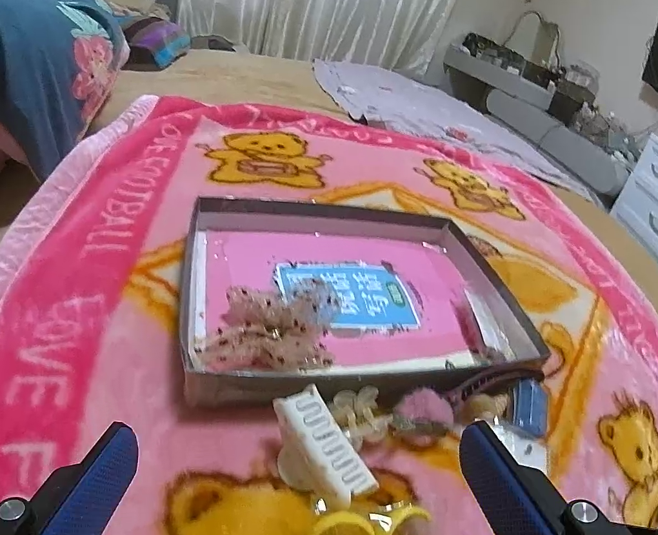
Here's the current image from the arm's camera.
What distance separates the pink blanket located at <51, 321> from the camera, in cm? Tell me briefly.
Answer:
Close to 26.4 centimeters.
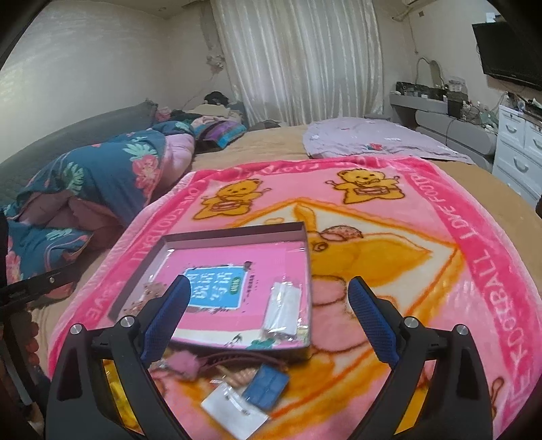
What distance separates the blue card located at <266, 386> from the camera, in cm? Tell me briefly.
Answer:
Close to 15.2 centimeters.
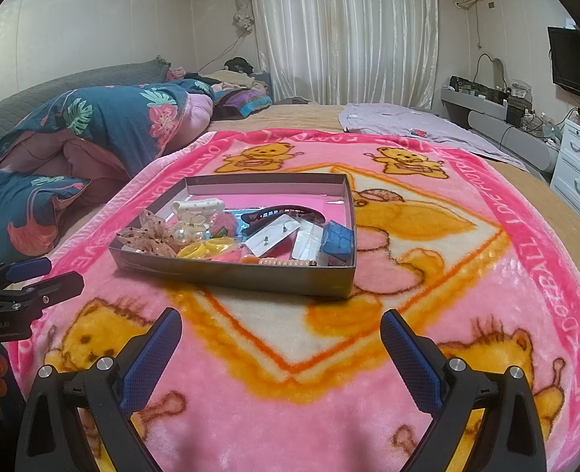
What distance separates the pink bear blanket located at <283, 421> from the camera, in cm? Tell me briefly.
Answer:
Close to 13.4 centimeters.
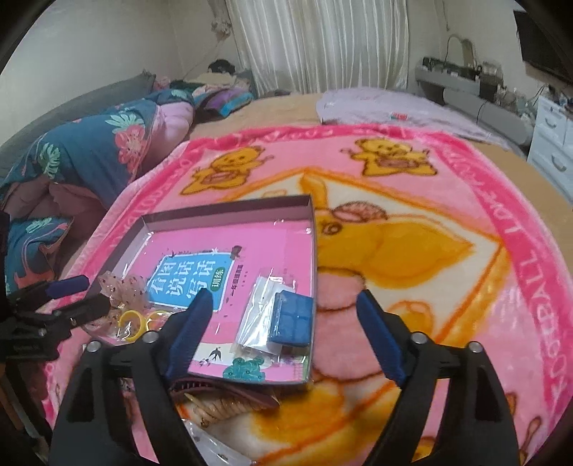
What distance separates the blue box located at <291, 317> from the camera, in cm? Tell me briefly.
Answer:
Close to 16.5 centimeters.
